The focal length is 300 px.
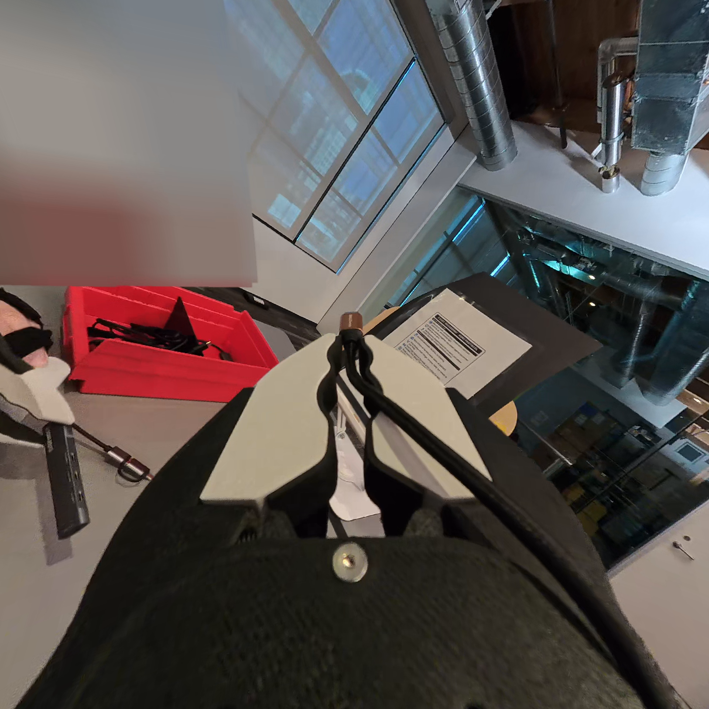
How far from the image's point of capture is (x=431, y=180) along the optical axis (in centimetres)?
346.6

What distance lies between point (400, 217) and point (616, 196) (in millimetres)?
2016

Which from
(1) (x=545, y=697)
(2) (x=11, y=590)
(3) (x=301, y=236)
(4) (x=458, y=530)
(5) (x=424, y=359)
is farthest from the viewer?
(3) (x=301, y=236)

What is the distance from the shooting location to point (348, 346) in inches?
5.43

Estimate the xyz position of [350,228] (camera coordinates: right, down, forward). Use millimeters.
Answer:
(-46, -1494, 3524)

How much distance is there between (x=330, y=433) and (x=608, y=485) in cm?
520.8

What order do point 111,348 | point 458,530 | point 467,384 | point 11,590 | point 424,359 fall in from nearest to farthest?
1. point 458,530
2. point 11,590
3. point 111,348
4. point 467,384
5. point 424,359

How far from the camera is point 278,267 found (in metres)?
3.317

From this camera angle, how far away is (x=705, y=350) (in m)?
3.692

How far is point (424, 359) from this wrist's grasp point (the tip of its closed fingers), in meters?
0.424

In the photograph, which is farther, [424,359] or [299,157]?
[299,157]

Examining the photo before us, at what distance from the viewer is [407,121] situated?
10.177 feet

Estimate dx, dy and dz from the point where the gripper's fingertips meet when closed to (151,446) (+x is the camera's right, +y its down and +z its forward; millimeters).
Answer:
(-270, 130, 253)

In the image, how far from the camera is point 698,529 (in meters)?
2.566

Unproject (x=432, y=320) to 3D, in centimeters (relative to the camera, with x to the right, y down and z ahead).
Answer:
(15.3, -6.7, 58.1)

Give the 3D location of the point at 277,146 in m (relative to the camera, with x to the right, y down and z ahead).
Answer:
(-0.692, -1.860, 2.659)

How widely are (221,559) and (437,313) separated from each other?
0.577 metres

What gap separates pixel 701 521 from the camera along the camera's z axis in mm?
2563

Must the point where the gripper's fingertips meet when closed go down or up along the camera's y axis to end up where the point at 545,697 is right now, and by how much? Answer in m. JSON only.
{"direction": "down", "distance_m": 0.050}

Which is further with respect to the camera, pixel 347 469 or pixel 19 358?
pixel 347 469

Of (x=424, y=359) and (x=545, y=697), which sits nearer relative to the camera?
(x=545, y=697)

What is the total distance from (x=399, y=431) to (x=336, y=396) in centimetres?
3.4

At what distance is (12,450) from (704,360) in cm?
633.0

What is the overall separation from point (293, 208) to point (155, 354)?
3074 millimetres

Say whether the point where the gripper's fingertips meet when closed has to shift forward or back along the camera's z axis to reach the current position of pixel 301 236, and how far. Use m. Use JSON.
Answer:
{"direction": "forward", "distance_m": 3.135}

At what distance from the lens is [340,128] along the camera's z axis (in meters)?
2.831

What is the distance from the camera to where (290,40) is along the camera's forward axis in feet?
7.484
